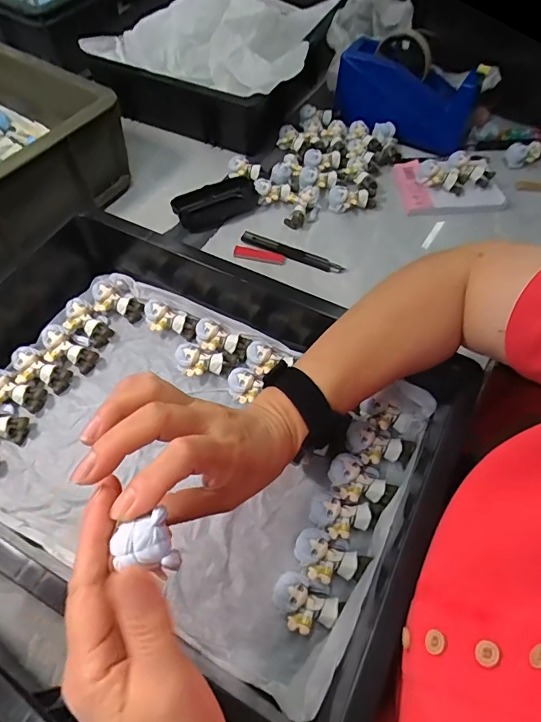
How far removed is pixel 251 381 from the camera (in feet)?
1.460

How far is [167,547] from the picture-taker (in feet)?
0.666

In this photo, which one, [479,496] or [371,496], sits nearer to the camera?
[479,496]

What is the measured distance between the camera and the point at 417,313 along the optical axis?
0.328 m

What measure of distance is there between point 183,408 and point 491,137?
549 millimetres

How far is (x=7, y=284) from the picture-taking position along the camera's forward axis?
1.622 ft

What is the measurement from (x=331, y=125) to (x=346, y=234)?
0.166m

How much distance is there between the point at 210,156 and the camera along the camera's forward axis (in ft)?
2.092

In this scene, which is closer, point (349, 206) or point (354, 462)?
point (354, 462)

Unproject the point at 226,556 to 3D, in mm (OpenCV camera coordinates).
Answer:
(-37, 165, 377)

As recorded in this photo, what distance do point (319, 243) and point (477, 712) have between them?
1.529 feet

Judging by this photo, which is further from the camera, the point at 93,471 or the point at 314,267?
the point at 314,267

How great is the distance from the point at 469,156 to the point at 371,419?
35.6 centimetres

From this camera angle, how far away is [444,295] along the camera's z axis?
32.6 centimetres

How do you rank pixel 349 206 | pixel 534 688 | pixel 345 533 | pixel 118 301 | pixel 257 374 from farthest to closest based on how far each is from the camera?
pixel 349 206
pixel 118 301
pixel 257 374
pixel 345 533
pixel 534 688

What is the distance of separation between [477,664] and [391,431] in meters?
0.227

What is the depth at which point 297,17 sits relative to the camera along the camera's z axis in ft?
2.003

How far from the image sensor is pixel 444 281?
1.078 feet

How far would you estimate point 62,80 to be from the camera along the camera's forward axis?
0.548 meters

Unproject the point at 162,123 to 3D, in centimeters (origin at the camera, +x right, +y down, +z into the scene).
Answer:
(-16.5, -36.0, 67.8)

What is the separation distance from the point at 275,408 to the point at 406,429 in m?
0.166

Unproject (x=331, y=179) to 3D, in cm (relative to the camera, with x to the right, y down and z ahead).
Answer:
(8.0, -24.0, 58.9)

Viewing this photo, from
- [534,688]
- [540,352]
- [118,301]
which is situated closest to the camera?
[534,688]
